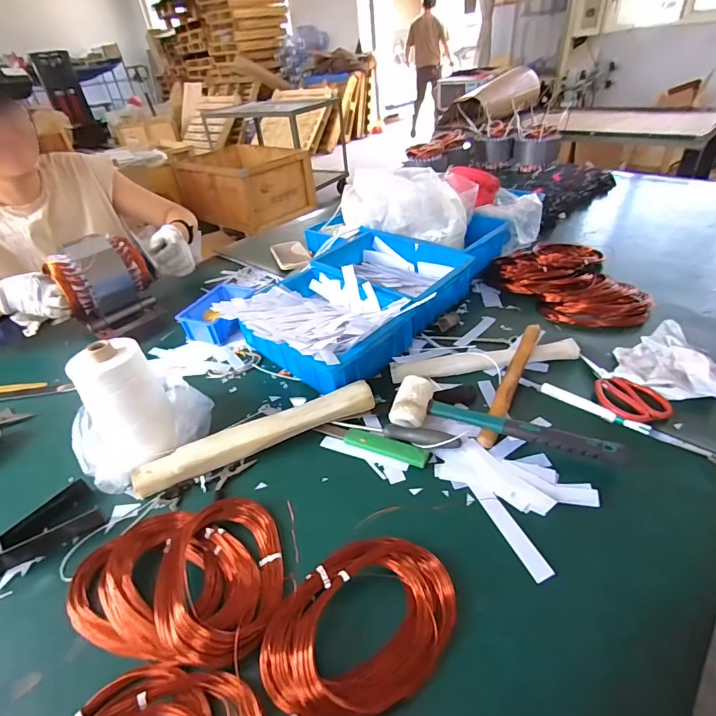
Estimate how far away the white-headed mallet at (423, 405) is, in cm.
54.4
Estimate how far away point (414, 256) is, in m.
0.823
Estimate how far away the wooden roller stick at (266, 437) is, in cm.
59.3
